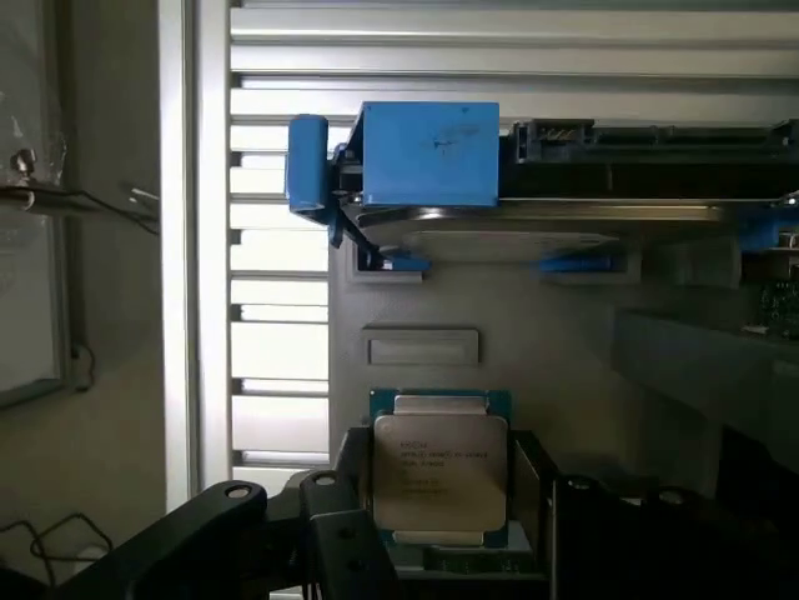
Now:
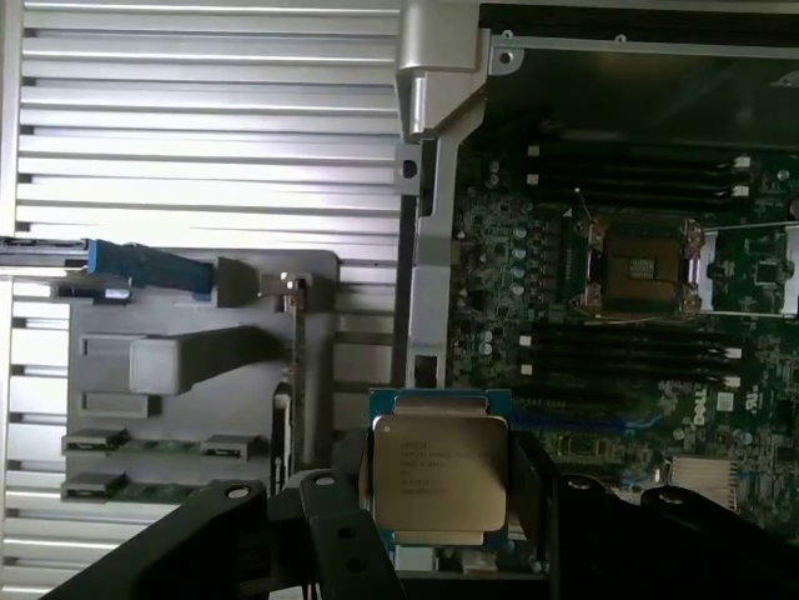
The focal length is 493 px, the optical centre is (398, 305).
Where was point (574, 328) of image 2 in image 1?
out of view
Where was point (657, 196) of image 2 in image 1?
out of view
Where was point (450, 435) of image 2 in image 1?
moved
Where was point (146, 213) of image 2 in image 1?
hidden
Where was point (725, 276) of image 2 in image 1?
out of view
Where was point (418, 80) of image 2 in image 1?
out of view
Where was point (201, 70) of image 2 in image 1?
out of view
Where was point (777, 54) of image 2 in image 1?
out of view
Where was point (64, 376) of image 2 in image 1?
[315, 395]
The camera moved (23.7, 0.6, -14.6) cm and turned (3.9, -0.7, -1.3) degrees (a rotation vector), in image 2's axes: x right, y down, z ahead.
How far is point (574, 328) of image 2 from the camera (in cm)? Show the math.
Match in image 1: out of view, so can't triangulate
Depth ≈ 36.4 cm
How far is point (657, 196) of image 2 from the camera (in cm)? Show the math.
Match in image 1: out of view, so can't triangulate
Depth ≈ 36.0 cm
